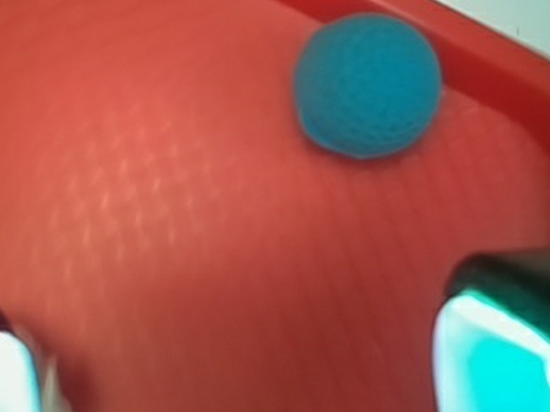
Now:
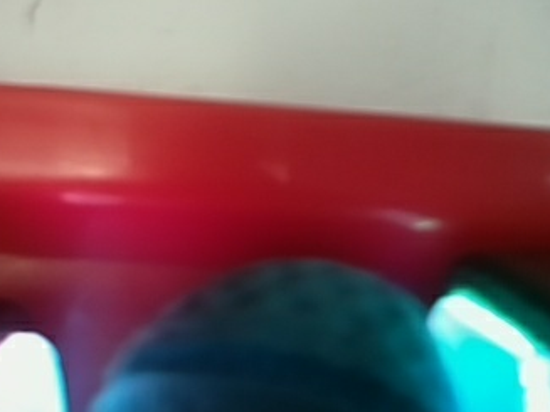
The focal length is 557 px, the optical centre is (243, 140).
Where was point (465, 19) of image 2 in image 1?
[494, 0]
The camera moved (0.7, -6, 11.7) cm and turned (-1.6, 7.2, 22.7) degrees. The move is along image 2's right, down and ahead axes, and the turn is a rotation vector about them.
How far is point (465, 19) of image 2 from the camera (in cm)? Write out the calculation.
Same point in image 1: (494, 0)
Lens distortion: small
With the camera's turn undone = (494, 0) rotated by (1.6, -7.2, -22.7) degrees = (345, -81)
Parallax in x = 345 - 465 = -120 px
Pixels from centre = 345 - 243 = 102 px
Depth = (focal length * move right - pixels from centre * move ahead) / parallax = (557 * 0.7 - 102 * 11.7) / (-120) = (389.9 - 1193.4) / (-120) = -803.5 / (-120) = 6.7 cm
